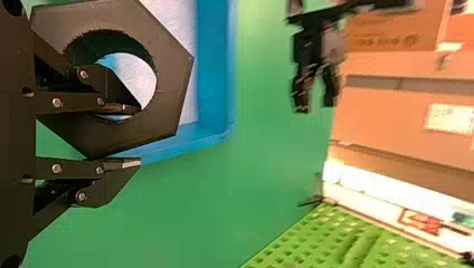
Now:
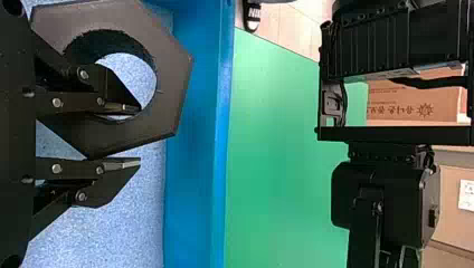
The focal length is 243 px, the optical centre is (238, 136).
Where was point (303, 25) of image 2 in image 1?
out of view
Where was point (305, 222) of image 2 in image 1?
[289, 117]
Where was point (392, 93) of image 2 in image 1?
[382, 24]
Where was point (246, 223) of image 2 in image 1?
[246, 108]
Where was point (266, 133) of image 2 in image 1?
[259, 43]
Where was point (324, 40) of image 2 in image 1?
out of view
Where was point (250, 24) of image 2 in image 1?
out of view
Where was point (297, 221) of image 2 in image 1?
[283, 115]
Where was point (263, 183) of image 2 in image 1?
[257, 81]
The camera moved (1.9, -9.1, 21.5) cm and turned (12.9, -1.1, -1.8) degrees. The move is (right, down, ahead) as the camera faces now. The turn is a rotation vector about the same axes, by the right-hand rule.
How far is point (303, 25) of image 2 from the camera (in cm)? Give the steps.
Same point in image 1: out of view, so can't triangulate
Depth ≈ 177.6 cm
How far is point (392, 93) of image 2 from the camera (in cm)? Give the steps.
Same point in image 1: (382, 24)
Lens distortion: small
Corrected for the turn = (382, 24) rotated by (-12.9, 1.1, 1.8) degrees = (380, 88)
Parallax in x = 380 − 392 = -12 px
Pixels from centre = 380 − 238 = 142 px
Depth = (focal length × move right − pixels from centre × move ahead) ÷ parallax = (243 × 1.9 − 142 × 21.5) ÷ (-12) = (461.7 − 3053) ÷ (-12) = -2591.3 ÷ (-12) = 215.9 cm
